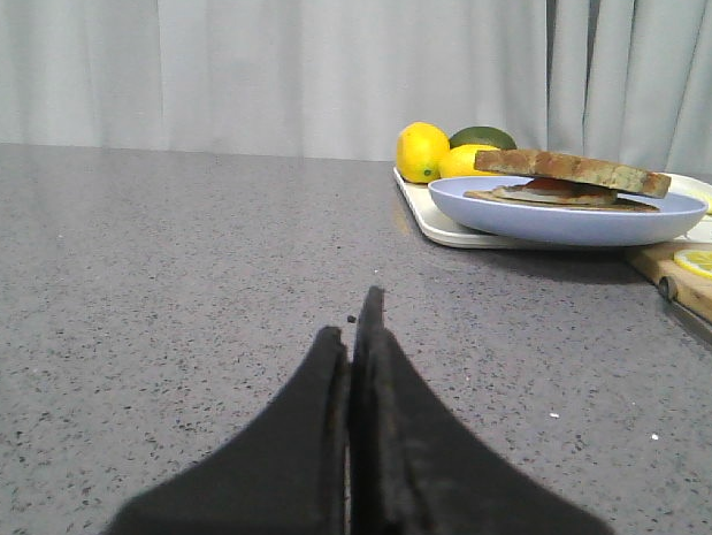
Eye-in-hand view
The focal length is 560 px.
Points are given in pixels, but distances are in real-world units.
[INFO] distance the spot at (659,368) to the spot at (175,375): 10.1 inches.
[INFO] distance the spot at (601,476) to the spot at (312,391): 7.5 inches.
[INFO] distance the spot at (645,254) to the spot at (97,476): 15.5 inches.
[INFO] the spot at (645,254) z distance from camera: 17.0 inches.
[INFO] camera range to the spot at (601,476): 9.3 inches.
[INFO] the spot at (175,375) depth: 11.3 inches.
